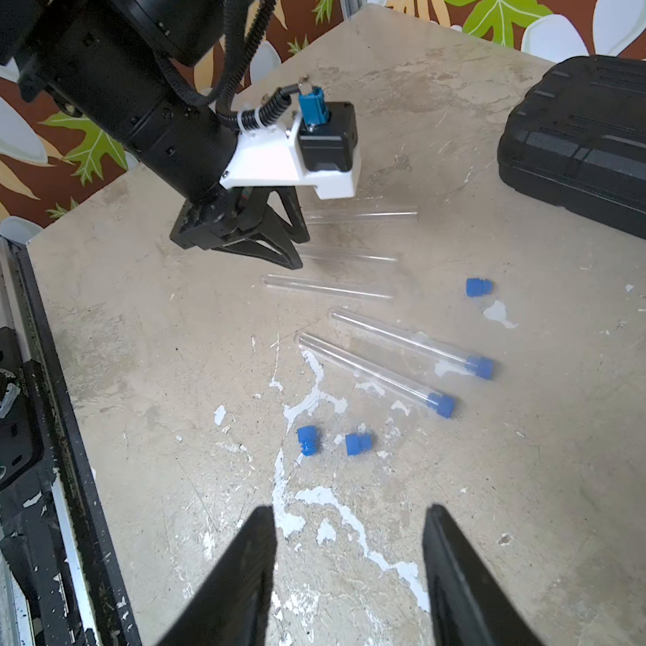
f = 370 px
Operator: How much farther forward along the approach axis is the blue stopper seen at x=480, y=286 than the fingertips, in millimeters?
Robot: 255 mm
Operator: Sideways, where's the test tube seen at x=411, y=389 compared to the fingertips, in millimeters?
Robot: right by 55 mm
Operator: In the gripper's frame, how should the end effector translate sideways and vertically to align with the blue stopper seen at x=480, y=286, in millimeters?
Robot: right by 122 mm, down by 39 mm
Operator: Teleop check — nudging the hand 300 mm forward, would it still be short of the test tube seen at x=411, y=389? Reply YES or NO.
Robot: NO
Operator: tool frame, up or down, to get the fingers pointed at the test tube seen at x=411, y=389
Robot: down
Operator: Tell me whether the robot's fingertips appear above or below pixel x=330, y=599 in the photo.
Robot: above
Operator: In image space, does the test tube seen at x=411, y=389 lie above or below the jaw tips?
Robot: above
